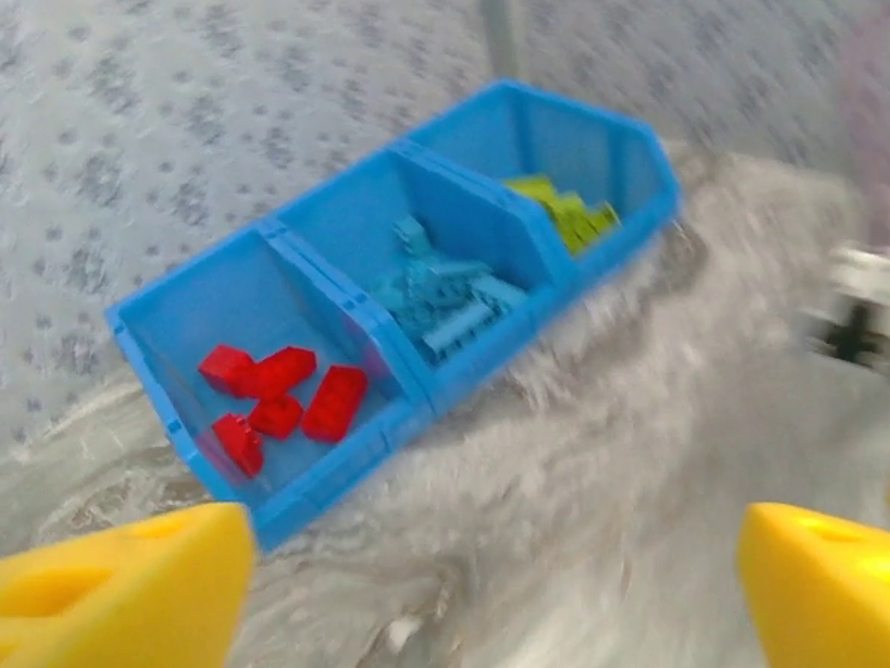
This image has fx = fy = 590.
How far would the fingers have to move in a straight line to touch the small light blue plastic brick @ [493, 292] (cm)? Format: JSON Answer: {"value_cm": 43.7}
